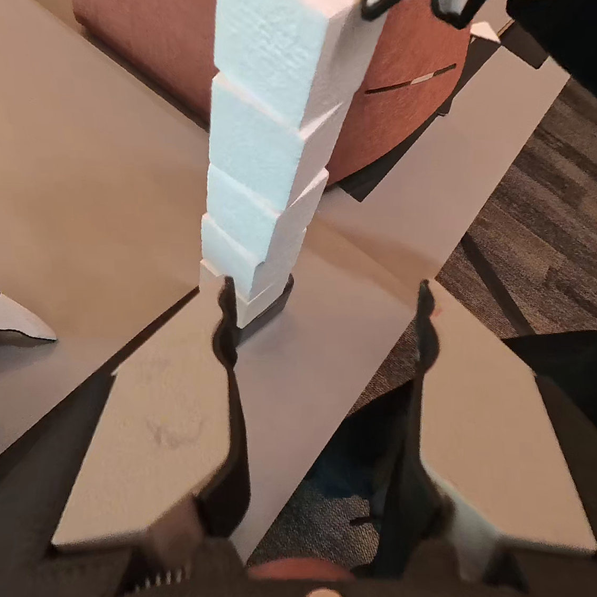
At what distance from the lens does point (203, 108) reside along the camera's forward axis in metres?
0.550

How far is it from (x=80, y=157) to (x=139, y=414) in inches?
18.39

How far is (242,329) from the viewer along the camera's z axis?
0.383 metres

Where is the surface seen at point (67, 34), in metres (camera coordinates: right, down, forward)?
(-0.274, -0.314, 0.552)

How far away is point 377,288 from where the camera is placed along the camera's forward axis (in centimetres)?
47.5

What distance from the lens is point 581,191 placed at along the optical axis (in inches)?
78.13

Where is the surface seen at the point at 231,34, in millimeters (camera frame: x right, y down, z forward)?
(-25, -103, 175)

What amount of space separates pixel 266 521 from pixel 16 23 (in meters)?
0.621

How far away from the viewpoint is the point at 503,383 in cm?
8.6

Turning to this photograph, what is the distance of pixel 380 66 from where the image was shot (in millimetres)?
437

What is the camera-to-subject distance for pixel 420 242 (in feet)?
1.890

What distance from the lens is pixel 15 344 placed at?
370 millimetres

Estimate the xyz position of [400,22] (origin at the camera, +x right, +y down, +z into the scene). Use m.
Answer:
(0.098, -0.259, 0.411)

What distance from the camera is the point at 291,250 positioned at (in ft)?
0.980
